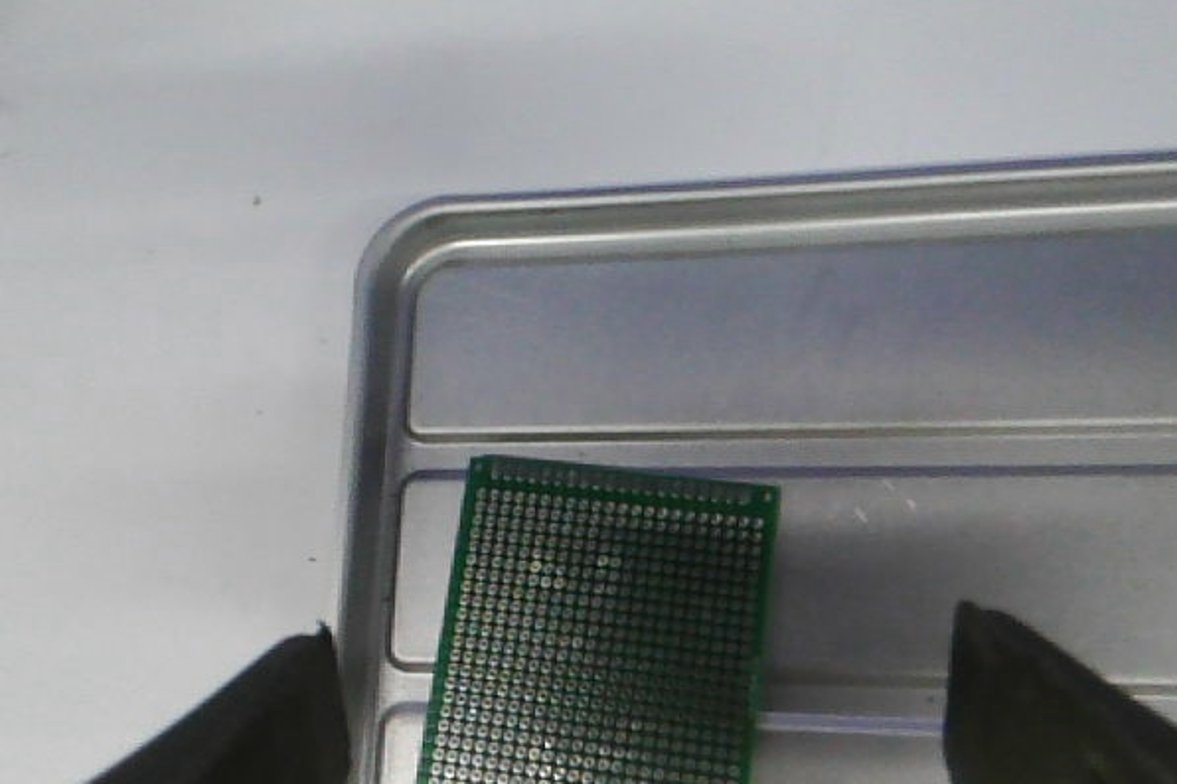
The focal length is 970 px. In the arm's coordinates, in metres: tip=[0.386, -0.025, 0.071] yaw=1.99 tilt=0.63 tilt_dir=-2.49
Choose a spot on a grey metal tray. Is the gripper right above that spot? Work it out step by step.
Grey metal tray: pixel (990, 374)
Where the gripper would land: (704, 691)
Offset right in the picture: about 0.054 m
Offset up in the picture: about 0.055 m
Picture right, in the arm's axes = (cos(yaw), sin(yaw)) = (cos(1.99), sin(1.99)) = (-0.407, 0.913)
Picture up, in the arm's axes = (-sin(yaw), cos(yaw)) = (-0.913, -0.407)
Move = offset right * picture right + offset up * picture up = 0.054 * (-0.407, 0.913) + 0.055 * (-0.913, -0.407) = (-0.072, 0.027) m
New position = tip + move = (0.386, -0.025) + (-0.072, 0.027) = (0.314, 0.002) m
Length of the move = sqrt((-0.072)^2 + 0.027^2) = 0.077 m
Lined up (within 0.02 m)? 0.077 >= 0.02, so no
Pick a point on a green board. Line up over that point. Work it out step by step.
Green board: pixel (585, 767)
Where the gripper would land: (704, 691)
Offset right in the picture: about -0.022 m
Offset up in the picture: about -0.013 m
Picture right, in the arm's axes = (cos(yaw), sin(yaw)) = (cos(1.99), sin(1.99)) = (-0.407, 0.913)
Picture up, in the arm's axes = (-sin(yaw), cos(yaw)) = (-0.913, -0.407)
Move = offset right * picture right + offset up * picture up = -0.022 * (-0.407, 0.913) + (-0.013) * (-0.913, -0.407) = (0.021, -0.015) m
New position = tip + move = (0.386, -0.025) + (0.021, -0.015) = (0.407, -0.040) m
Length of the move = sqrt(0.021^2 + (-0.015)^2) = 0.026 m
Lined up before the move (within 0.02 m)? 0.026 >= 0.02, so no
